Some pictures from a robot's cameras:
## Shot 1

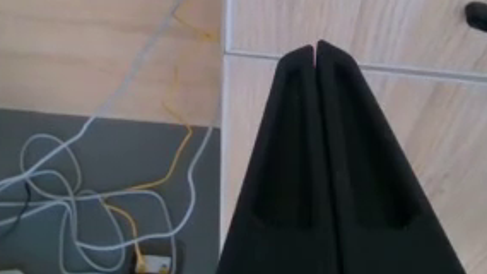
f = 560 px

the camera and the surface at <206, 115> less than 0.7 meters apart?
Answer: no
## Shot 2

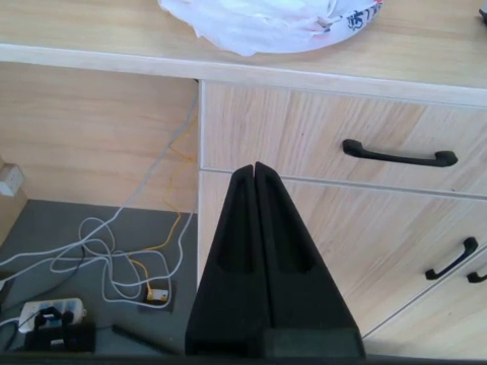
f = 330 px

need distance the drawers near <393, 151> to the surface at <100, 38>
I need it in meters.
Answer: 0.32
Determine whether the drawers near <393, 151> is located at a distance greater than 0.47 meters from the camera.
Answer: no
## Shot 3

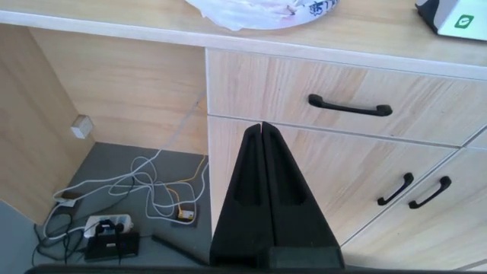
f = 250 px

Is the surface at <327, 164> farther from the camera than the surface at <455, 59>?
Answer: yes
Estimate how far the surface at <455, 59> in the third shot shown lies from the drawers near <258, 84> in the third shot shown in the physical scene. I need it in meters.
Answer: 0.25
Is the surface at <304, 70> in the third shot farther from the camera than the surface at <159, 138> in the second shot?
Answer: no
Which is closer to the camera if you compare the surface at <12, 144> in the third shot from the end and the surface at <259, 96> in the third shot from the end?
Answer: surface at <259, 96> in the third shot from the end
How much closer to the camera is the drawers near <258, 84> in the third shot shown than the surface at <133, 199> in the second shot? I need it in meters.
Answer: 0.85
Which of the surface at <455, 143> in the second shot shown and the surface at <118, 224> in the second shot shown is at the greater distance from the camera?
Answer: surface at <118, 224> in the second shot shown
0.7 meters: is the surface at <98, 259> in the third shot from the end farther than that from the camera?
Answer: yes
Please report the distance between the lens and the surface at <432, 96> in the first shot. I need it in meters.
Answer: 0.42
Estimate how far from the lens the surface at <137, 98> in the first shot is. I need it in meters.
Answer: 1.22
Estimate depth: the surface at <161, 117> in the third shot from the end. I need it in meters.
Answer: 1.27
